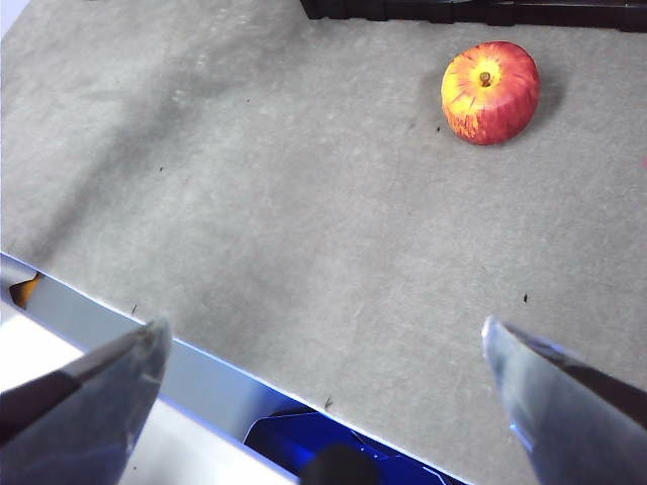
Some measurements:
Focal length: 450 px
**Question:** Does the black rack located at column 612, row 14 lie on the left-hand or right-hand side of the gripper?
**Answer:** Right.

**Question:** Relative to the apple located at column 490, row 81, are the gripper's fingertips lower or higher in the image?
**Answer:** Lower.

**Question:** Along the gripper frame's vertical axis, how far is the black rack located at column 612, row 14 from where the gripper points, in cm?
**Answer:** Up: 11.0 centimeters.

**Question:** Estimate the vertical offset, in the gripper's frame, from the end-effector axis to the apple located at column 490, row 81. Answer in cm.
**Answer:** Up: 6.0 centimeters.

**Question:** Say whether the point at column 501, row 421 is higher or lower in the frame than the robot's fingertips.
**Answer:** Lower.

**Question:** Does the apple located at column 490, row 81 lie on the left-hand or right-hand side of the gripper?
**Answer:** Right.

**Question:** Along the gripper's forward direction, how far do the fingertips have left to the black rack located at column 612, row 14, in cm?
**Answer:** 29.5 centimeters.

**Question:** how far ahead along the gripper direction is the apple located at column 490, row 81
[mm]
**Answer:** 235 millimeters.

